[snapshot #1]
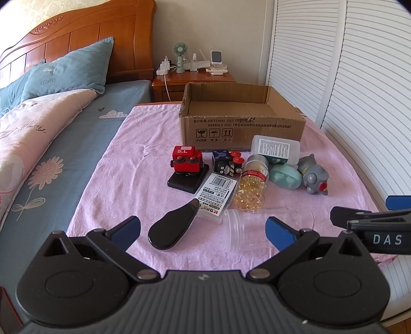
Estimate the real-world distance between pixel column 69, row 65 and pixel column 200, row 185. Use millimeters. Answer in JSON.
{"estimate_mm": 1123}
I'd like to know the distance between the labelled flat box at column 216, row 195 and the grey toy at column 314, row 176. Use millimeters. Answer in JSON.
{"estimate_mm": 164}
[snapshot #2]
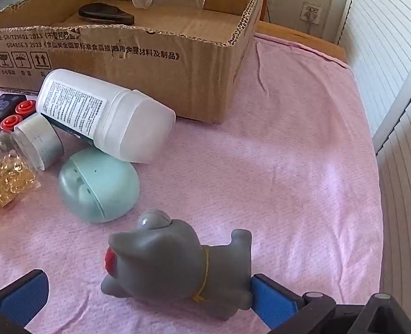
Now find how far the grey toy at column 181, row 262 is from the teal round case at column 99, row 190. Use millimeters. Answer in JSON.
{"estimate_mm": 88}
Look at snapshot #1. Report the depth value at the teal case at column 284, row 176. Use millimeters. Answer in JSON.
{"estimate_mm": 304}
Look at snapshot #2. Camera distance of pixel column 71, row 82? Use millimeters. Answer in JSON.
{"estimate_mm": 188}
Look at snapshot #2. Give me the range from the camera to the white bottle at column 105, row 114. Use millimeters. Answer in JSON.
{"estimate_mm": 177}
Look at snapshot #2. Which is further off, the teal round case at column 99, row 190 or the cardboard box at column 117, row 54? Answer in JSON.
{"estimate": "cardboard box"}
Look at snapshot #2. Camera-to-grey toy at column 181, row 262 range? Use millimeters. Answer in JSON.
{"estimate_mm": 118}
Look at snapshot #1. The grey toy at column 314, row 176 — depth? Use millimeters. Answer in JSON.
{"estimate_mm": 273}
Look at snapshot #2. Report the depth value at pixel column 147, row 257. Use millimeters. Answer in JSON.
{"estimate_mm": 113}
